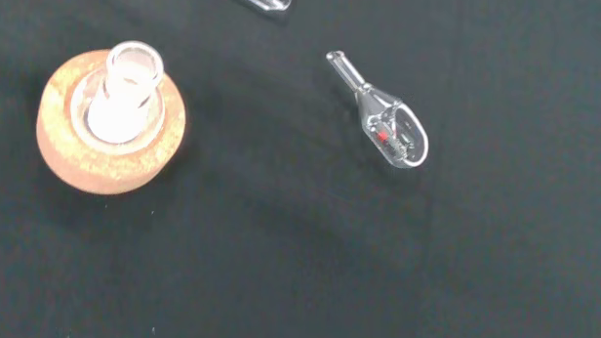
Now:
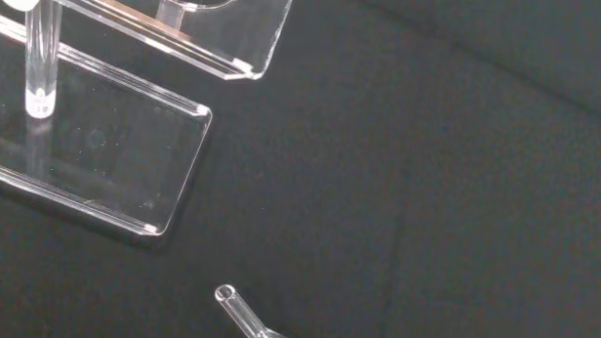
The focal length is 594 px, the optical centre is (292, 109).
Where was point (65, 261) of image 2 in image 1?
[219, 13]
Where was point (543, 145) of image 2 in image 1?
[568, 1]
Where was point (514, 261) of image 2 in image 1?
[545, 78]
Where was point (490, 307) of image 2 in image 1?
[526, 105]
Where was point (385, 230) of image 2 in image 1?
[448, 38]
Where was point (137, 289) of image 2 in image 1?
[271, 43]
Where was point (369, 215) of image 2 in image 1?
[436, 26]
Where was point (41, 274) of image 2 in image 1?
[203, 18]
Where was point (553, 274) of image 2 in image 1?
[574, 93]
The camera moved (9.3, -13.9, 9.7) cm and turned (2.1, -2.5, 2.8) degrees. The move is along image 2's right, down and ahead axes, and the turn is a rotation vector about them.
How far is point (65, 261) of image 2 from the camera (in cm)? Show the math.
In image 1: (219, 13)
Lens distortion: small
Corrected for the turn = (219, 13) rotated by (-2.1, 2.5, -2.8) degrees = (241, 39)
Disparity in y = 39 - 261 = -222 px
Pixels from centre = 39 - 109 = -70 px
Depth = (focal length · move down - pixels from centre · move ahead) / disparity = (594 · (-13.9) - (-70) · 9.7) / (-222) = (-8256.6 - (-679)) / (-222) = -7577.6 / (-222) = 34.1 cm
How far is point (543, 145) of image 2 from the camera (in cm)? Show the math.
In image 1: (568, 1)
Lens distortion: small
Corrected for the turn = (568, 1) rotated by (-2.1, 2.5, -2.8) degrees = (593, 7)
Disparity in y = 7 - 145 = -138 px
Pixels from centre = 7 - 109 = -102 px
Depth = (focal length · move down - pixels from centre · move ahead) / disparity = (594 · (-13.9) - (-102) · 9.7) / (-138) = (-8256.6 - (-989.4)) / (-138) = -7267.2 / (-138) = 52.7 cm
